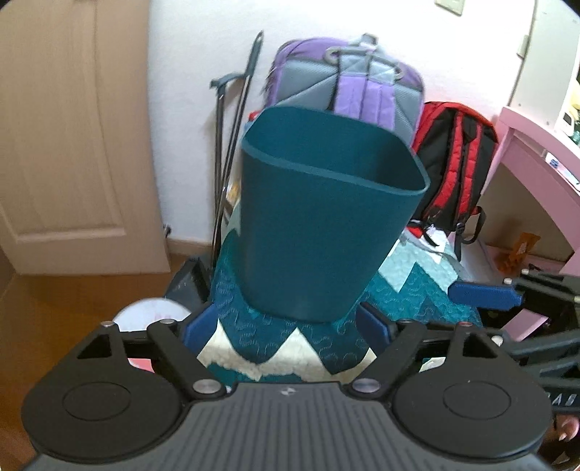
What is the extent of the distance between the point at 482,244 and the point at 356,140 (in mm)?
779

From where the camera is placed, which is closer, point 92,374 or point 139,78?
point 92,374

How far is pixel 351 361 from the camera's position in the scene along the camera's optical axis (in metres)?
0.42

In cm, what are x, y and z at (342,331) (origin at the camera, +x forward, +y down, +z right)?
(45.7, 16.1, 9.7)

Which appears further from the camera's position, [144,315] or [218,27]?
[144,315]

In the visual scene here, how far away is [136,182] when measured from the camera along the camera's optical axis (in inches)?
26.10

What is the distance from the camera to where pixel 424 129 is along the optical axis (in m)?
0.56

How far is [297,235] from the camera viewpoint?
312 millimetres

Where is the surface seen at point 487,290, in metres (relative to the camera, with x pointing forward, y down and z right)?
(0.147, 0.034, 0.137)

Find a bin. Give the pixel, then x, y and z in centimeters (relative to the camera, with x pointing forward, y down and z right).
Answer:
(326, 217), at (28.7, -2.4, 4.2)

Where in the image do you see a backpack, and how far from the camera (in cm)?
[348,83], 41.0 cm

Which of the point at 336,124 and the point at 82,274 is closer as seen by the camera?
the point at 336,124

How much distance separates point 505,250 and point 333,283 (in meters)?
1.00

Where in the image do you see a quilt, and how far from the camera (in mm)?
(276, 337), 431 mm

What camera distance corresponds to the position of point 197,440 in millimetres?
40

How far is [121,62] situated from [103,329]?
634 millimetres

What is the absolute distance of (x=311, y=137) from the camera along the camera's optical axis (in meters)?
0.44

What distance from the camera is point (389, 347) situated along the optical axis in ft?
0.25

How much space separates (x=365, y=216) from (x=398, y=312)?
31.5 centimetres

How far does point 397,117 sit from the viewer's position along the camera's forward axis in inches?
18.16

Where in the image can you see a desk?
(537, 152)
